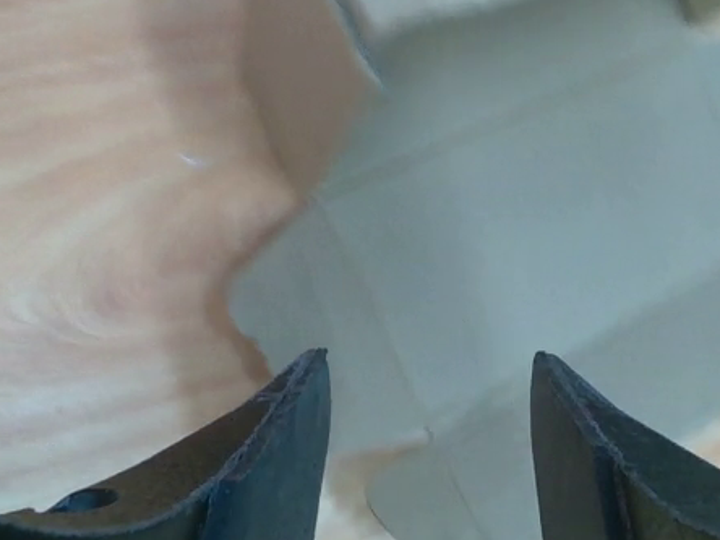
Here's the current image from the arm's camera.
Camera distance of the spot at pixel (459, 137)?
=> The depth of the spot at pixel (459, 137) is 9.9 in.
From this vantage point, how far off is the spot at pixel (657, 60)?
=> As far as I can tell, the spot at pixel (657, 60) is 10.8 in from the camera.
Range to the spot at pixel (707, 424)?
=> The camera sees the spot at pixel (707, 424) at a depth of 10.5 in.
What depth does the camera see the spot at pixel (333, 313) at?
=> From the lens, the spot at pixel (333, 313) is about 9.2 in away.
How far into the scene is the spot at pixel (508, 39), counting from the camera?
=> Along the camera's viewing axis, the spot at pixel (508, 39) is 10.2 in out.
How far is the spot at pixel (707, 424) to the spot at pixel (657, 60)?
=> The Euclidean distance from the spot at pixel (707, 424) to the spot at pixel (657, 60) measures 5.9 in.
How long would a straight line from the spot at pixel (333, 313) to the spot at pixel (508, 39) be?
=> The spot at pixel (333, 313) and the spot at pixel (508, 39) sit about 4.8 in from each other.
In the actual world, the spot at pixel (456, 41) is how far from the spot at pixel (459, 137)?
=> The direct distance between the spot at pixel (456, 41) and the spot at pixel (459, 137) works out to 1.4 in.
